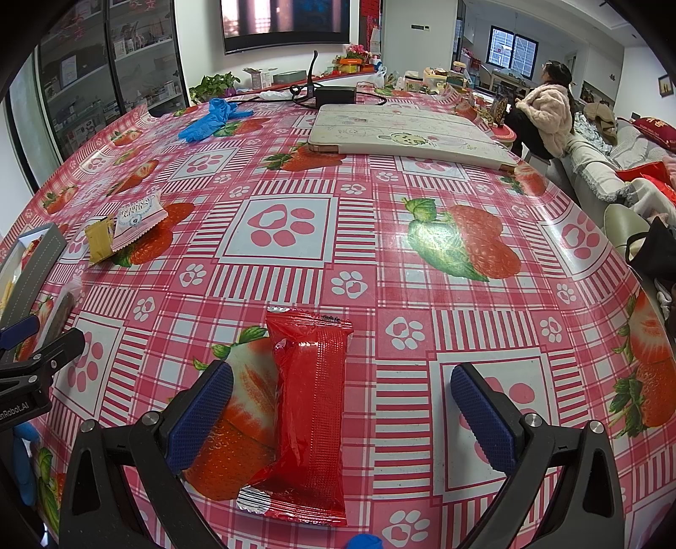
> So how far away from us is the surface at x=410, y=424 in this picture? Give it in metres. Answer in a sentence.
Along the camera's viewing axis, the surface at x=410, y=424 is 0.099 metres out.
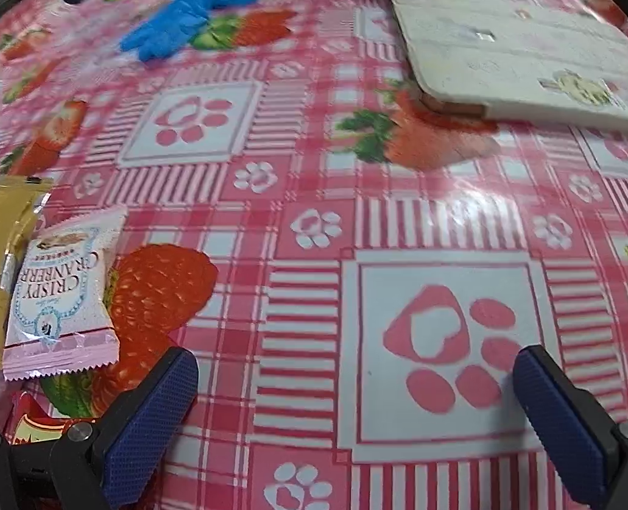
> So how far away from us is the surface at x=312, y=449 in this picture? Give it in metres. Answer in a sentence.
Along the camera's viewing axis, the surface at x=312, y=449 is 0.100 metres out.
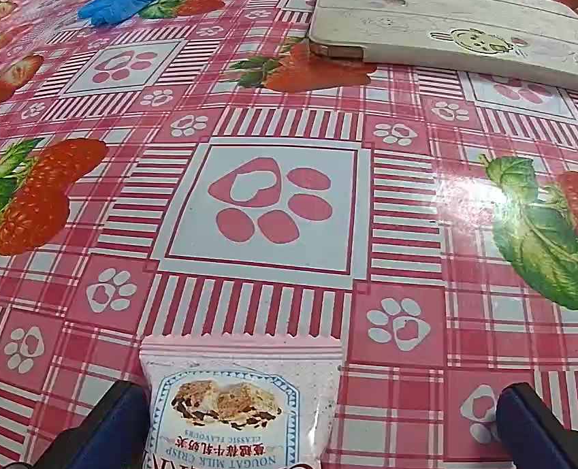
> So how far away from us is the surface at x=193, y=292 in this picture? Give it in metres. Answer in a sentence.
Along the camera's viewing axis, the surface at x=193, y=292 is 0.136 metres out.
